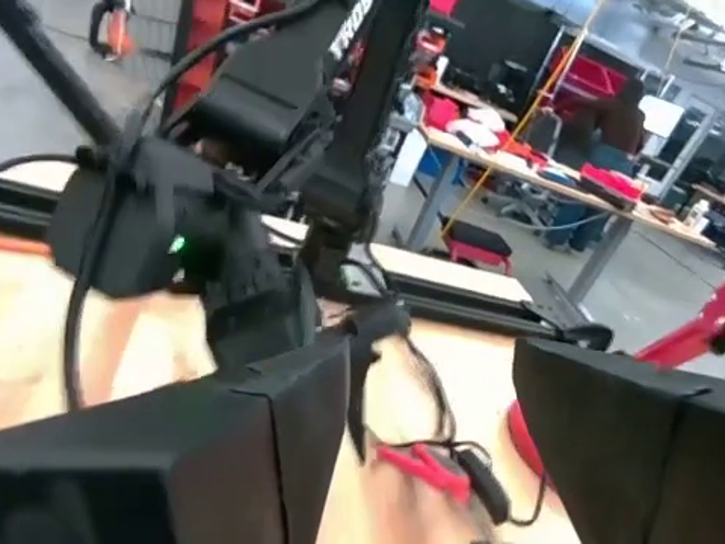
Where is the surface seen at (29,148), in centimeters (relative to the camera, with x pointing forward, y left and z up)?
(214.8, 142.8, 52.8)

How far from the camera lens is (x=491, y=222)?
374.4 cm

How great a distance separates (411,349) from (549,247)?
351.7 cm

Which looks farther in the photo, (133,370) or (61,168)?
(61,168)

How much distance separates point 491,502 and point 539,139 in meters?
3.28

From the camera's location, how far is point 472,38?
13.303 ft

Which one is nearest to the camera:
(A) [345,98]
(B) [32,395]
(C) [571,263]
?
(B) [32,395]

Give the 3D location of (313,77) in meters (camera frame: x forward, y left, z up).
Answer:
(0.300, 0.030, 0.118)

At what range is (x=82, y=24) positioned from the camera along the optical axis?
11.024 ft

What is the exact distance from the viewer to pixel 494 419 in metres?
0.50

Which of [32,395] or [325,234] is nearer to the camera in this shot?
[32,395]

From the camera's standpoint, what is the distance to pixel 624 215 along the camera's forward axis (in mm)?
2389

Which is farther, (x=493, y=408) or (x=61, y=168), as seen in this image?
(x=61, y=168)

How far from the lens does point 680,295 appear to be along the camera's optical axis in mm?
4079

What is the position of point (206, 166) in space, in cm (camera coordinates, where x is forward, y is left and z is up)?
(27.0, 8.5, 5.7)

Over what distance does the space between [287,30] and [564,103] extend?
4348 millimetres

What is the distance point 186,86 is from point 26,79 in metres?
1.18

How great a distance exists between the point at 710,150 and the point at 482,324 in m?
5.24

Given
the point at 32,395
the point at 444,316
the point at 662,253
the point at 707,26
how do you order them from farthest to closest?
1. the point at 662,253
2. the point at 707,26
3. the point at 444,316
4. the point at 32,395

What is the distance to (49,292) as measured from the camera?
1.417ft

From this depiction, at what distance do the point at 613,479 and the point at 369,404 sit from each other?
15.39 inches

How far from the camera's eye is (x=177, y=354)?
0.42 meters

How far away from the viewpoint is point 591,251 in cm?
384.1
